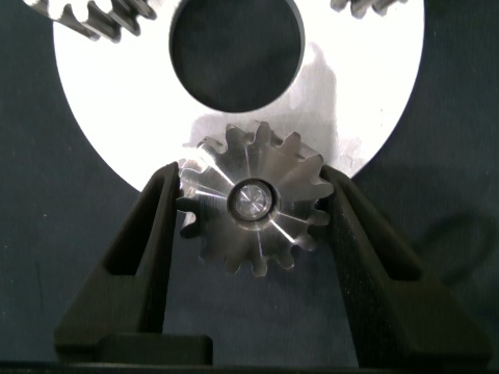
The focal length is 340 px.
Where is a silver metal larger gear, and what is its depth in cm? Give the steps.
Position in the image: (254, 186)
Edges: (245, 260), (264, 122)
Apparent span = √((264 - 245)² + (260 - 122)²) = 139 px
True span ≈ 4.4 cm
Depth = focal length × true span / apparent span = 340 × 4.4 / 139 = 10.8 cm
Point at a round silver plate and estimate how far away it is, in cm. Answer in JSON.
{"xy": [145, 123], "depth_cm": 13.3}
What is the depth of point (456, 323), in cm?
6.8
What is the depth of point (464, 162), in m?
0.142
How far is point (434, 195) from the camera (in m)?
0.145
